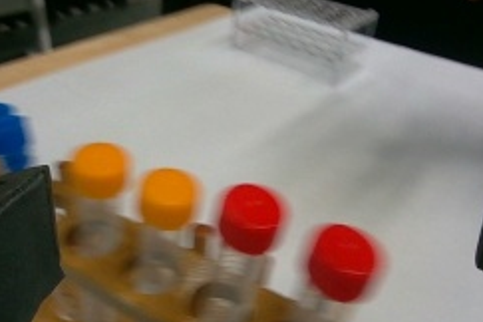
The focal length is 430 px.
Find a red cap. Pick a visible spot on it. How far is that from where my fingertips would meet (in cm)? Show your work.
Where the fingertips would meet: at (263, 196), depth ≈ 11.4 cm
Red cap: at (251, 207), depth ≈ 12.6 cm
Ahead = object depth - fingertip depth = 12.6 - 11.4 = 1.2 cm
Right of the fingertips ≈ -0.2 cm
Down from the fingertips ≈ 0.4 cm
Total distance = sqrt(ahead^2 + right^2 + down^2) = sqrt(1.2^2 + (-0.2)^2 + 0.4^2) = 1.3 cm
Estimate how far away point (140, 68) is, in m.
0.509
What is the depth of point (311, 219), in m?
0.320
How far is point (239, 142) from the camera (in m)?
0.396
